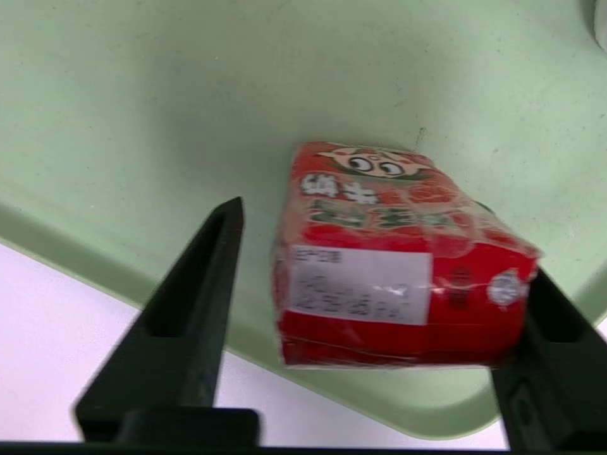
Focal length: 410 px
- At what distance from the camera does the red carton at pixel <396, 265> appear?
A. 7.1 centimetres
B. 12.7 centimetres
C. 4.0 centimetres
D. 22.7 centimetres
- A. 7.1 centimetres
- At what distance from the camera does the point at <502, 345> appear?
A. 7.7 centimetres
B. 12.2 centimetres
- A. 7.7 centimetres
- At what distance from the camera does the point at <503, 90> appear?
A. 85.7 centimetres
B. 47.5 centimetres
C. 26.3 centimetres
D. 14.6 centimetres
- D. 14.6 centimetres
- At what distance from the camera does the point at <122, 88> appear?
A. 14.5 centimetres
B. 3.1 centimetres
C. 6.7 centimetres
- A. 14.5 centimetres
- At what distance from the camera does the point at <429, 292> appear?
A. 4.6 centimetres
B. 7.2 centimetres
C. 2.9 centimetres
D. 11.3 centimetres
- B. 7.2 centimetres
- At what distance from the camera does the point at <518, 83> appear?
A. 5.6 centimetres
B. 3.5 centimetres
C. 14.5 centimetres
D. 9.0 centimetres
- C. 14.5 centimetres
